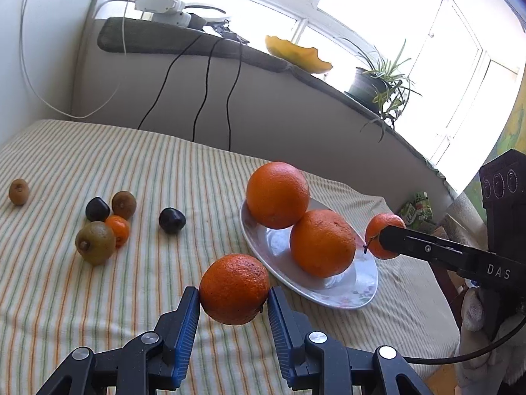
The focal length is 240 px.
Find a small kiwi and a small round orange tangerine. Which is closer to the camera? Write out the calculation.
Small kiwi: at (96, 241), depth ≈ 15.0 cm
Small round orange tangerine: at (235, 286), depth ≈ 10.9 cm
Comparison: 10.9 < 15.0
Closer to the camera: small round orange tangerine
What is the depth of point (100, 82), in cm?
37.3
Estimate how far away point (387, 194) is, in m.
0.740
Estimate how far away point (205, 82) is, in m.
0.417
